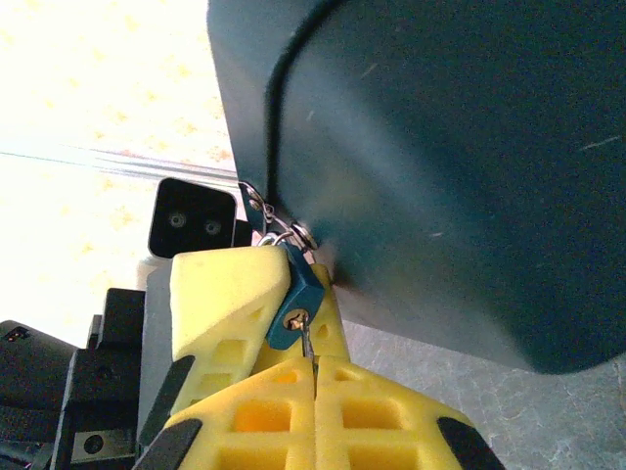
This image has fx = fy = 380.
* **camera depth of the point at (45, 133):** 763 mm
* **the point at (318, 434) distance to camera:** 61 mm
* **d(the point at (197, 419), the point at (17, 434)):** 178 mm
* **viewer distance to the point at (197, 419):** 65 mm
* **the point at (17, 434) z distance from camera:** 179 mm
